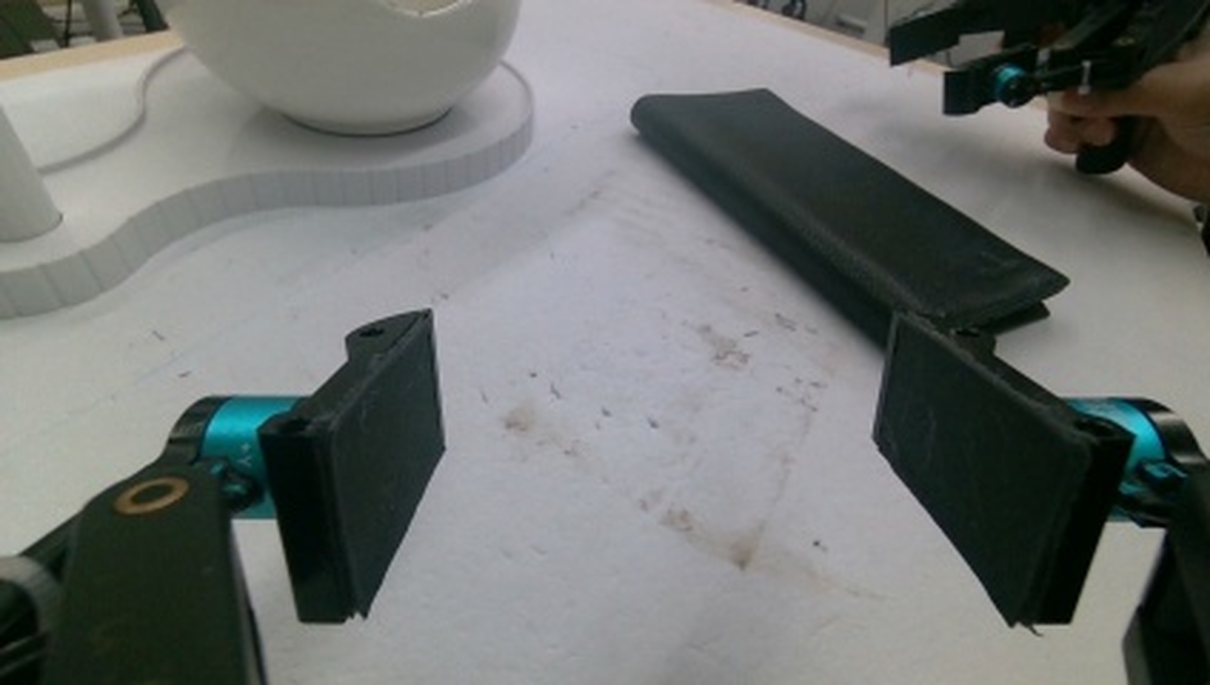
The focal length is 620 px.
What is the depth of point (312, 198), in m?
0.23
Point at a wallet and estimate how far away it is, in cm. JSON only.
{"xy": [840, 215], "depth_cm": 24.8}
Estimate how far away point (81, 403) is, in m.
0.16
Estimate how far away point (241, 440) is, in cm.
7.7
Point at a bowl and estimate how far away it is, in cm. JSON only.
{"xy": [355, 55], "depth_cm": 21.2}
